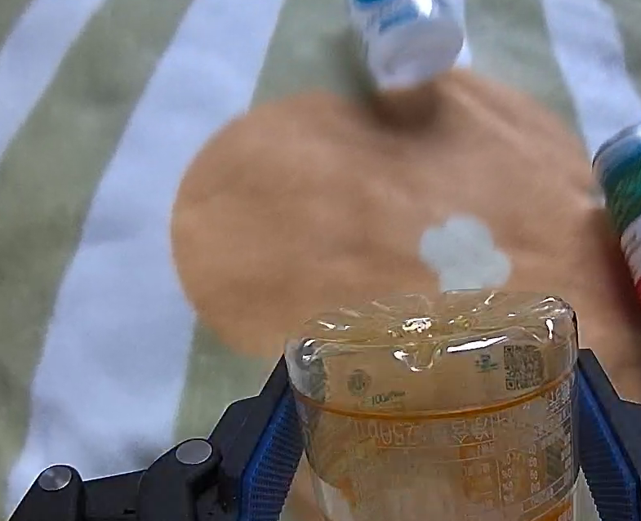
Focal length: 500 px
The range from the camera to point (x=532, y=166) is 26.9 cm.
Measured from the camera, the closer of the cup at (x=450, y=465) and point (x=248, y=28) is the cup at (x=450, y=465).
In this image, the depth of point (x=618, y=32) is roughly 35.5 cm.
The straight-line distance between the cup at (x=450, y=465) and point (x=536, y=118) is 27.9 cm.
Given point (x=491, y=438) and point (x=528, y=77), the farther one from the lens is point (x=528, y=77).
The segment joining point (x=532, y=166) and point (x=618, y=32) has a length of 21.8 cm.
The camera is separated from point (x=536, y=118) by 29.5 cm.
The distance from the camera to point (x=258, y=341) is 19.8 cm.
